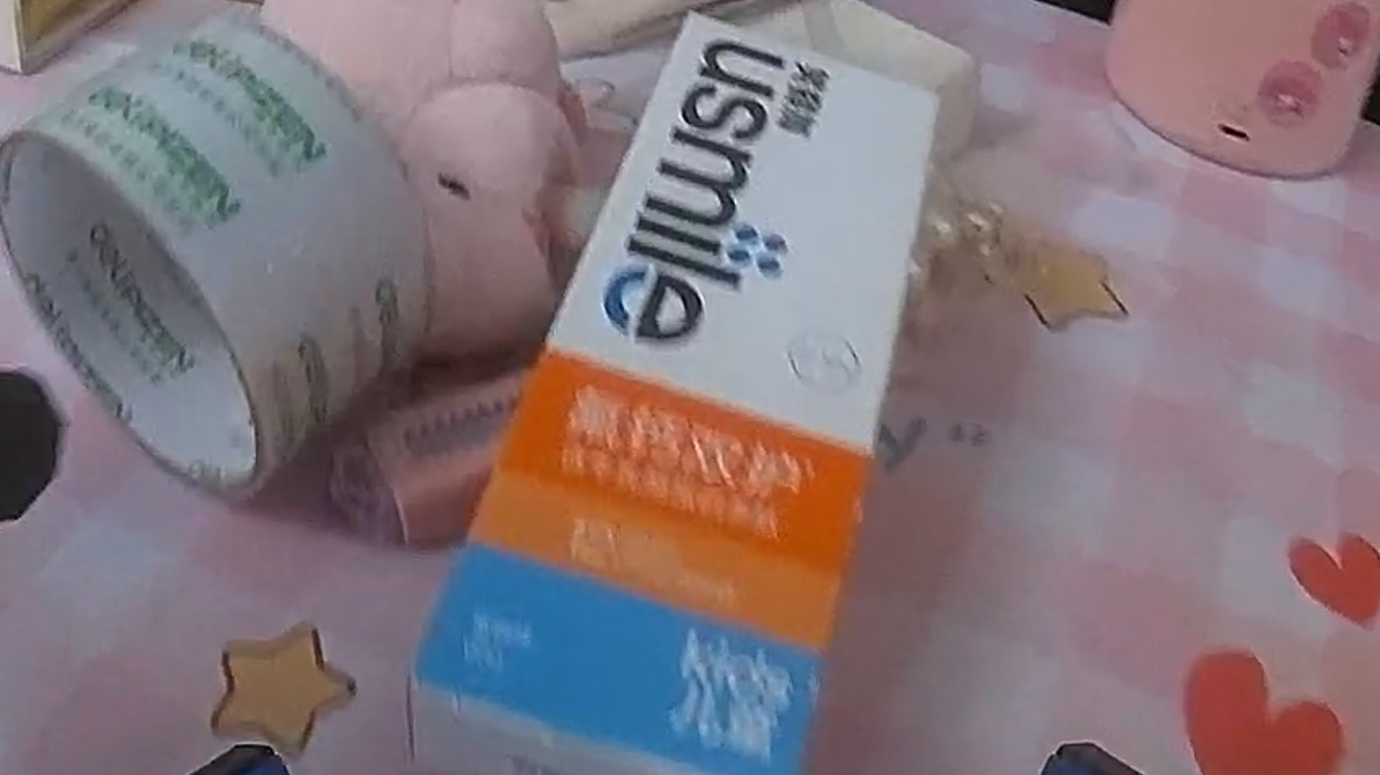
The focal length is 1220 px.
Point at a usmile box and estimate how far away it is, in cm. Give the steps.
Location: (681, 427)
Opposite edges: (522, 389), (867, 485)
Apparent size = √((867 − 522)² + (485 − 389)²) = 358 px
Physical size ≈ 5.3 cm
Distance = focal length × physical size ÷ apparent size = 1220 × 5.3 ÷ 358 = 18.1 cm
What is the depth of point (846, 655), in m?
0.214
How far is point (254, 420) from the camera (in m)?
0.196
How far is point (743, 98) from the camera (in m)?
0.217
